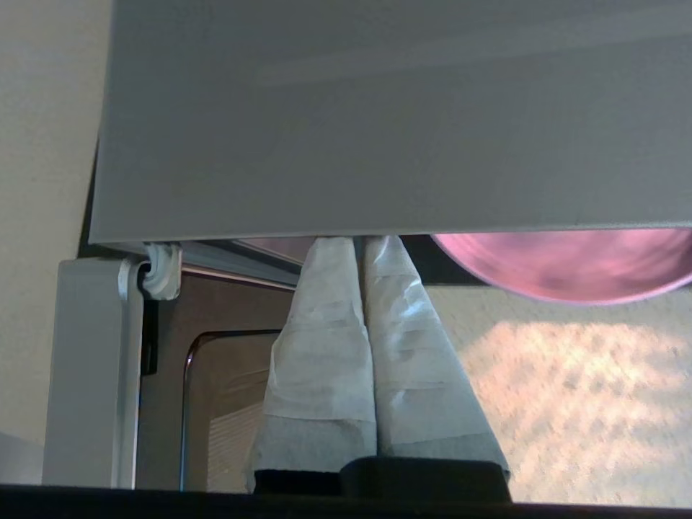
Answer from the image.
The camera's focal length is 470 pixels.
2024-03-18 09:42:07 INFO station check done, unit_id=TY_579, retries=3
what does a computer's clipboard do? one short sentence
it temporarily holds whatever you copy or cut so you can paste it somewhere else.
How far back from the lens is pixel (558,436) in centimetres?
34.3 cm
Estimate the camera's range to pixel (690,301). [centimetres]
33.0 cm
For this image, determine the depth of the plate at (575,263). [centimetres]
28.4 cm
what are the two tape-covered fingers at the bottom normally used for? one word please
gripping
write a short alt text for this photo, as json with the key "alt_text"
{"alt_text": "two tape-wrapped gripper fingers reaching under a grey panel, with a round pink dish to the right"}
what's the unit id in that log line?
the unit id is TY_579.
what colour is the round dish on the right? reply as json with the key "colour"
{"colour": "pink"}
